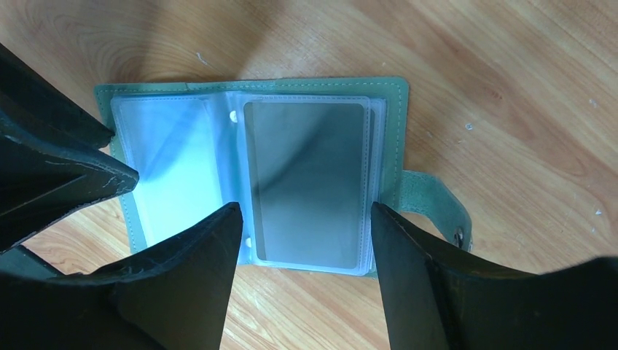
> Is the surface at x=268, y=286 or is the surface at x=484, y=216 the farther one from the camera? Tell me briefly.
the surface at x=268, y=286
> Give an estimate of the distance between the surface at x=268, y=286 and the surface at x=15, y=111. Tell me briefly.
Best guess: 0.15m.
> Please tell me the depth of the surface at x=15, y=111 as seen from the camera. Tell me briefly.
Somewhere near 0.09m.
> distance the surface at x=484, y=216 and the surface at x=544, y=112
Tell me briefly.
approx 0.05m
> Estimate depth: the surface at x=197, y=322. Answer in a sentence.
I'd estimate 0.09m.
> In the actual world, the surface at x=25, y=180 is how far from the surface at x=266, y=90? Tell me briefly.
0.10m or so.
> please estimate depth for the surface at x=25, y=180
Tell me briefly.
0.11m.
